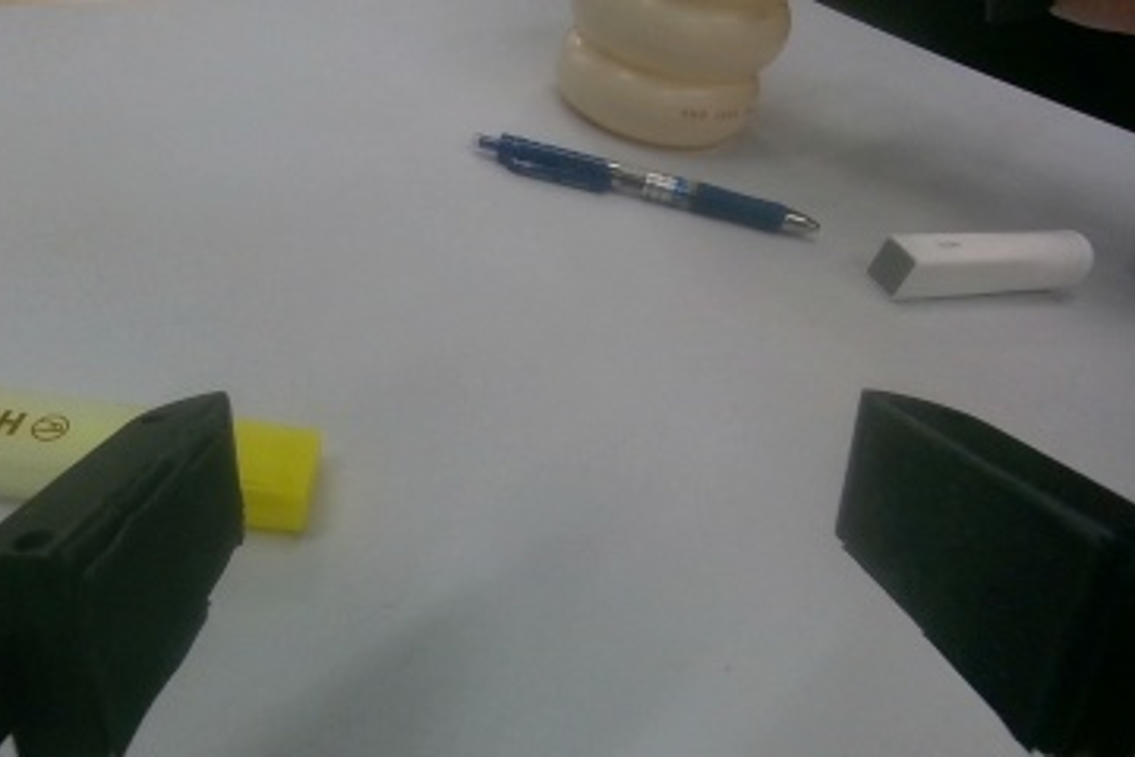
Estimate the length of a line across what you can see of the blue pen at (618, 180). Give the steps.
True size ≈ 14.6 cm
Edge pixels: (476, 145), (815, 230)
Size in the image = sqrt((815 - 476)^2 + (230 - 145)^2) = 349 px
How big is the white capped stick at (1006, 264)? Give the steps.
True size ≈ 9.3 cm
Edge pixels: (868, 268), (1092, 262)
Size in the image = sqrt((1092 - 868)^2 + (268 - 262)^2) = 224 px
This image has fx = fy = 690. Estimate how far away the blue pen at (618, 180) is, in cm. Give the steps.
Distance = focal length * true size / size in the image = 690 * 14.6 / 349 = 28.9 cm
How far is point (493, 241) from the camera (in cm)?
24.6
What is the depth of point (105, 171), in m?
0.240
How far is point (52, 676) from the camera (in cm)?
5.8
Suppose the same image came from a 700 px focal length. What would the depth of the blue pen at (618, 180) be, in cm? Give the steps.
Distance = focal length * true size / size in the image = 700 * 14.6 / 349 = 29.3 cm
